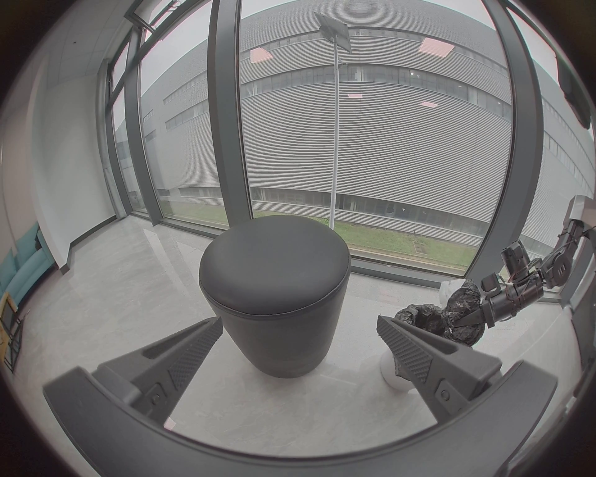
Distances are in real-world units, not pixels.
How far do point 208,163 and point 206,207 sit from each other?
1.211 ft

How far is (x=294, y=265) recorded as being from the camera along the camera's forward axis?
265mm

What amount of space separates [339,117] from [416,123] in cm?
33.7

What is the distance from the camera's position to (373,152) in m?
0.620

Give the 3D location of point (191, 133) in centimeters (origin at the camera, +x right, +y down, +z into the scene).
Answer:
(-76.5, -76.8, 89.3)

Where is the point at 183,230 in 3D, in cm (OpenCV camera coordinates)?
(-109.6, -9.1, 134.9)

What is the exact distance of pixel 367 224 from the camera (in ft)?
2.601

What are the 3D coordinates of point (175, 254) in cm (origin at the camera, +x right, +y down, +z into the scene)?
(-92.8, 11.2, 103.7)

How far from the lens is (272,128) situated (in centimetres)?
72.2

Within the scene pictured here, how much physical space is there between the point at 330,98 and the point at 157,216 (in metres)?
2.085

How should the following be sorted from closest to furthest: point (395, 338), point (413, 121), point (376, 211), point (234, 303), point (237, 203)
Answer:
point (395, 338) < point (234, 303) < point (413, 121) < point (376, 211) < point (237, 203)

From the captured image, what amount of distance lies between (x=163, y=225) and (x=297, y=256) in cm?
195.8

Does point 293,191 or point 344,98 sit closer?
point 344,98

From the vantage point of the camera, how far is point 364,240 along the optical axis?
0.838m

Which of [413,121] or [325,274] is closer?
[325,274]

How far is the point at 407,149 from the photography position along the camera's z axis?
1.810 ft

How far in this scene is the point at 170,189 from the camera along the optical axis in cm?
130.2

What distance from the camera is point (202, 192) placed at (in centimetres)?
112.4

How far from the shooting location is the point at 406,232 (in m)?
0.727

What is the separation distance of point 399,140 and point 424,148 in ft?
0.376

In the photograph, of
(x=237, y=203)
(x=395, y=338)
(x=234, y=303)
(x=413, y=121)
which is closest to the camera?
(x=395, y=338)

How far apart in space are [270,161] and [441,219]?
932 millimetres

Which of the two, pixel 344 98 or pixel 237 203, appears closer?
pixel 344 98
